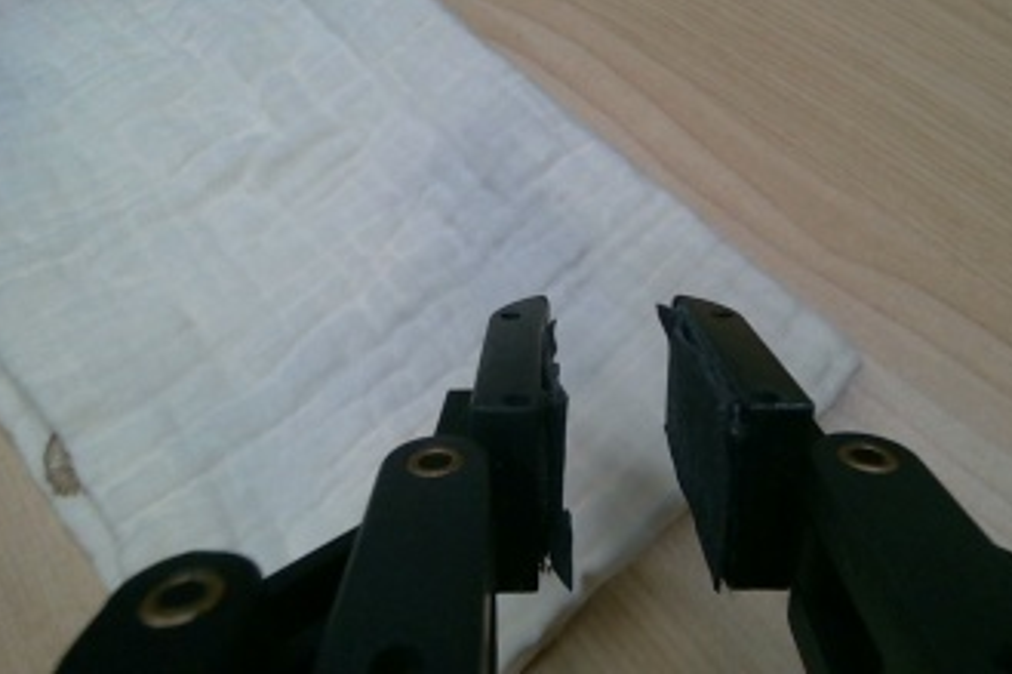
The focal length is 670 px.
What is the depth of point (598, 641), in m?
0.121
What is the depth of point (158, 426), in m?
0.146
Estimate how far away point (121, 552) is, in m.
0.133
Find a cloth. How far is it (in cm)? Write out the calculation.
Location: (244, 183)
Edges: (78, 537), (485, 47)
Size in pixels = sqrt((485 - 78)^2 + (537 - 47)^2) = 637 px
Actual size: about 15.8 cm
Depth = focal length * actual size / size in pixels = 670 * 15.8 / 637 = 16.6 cm
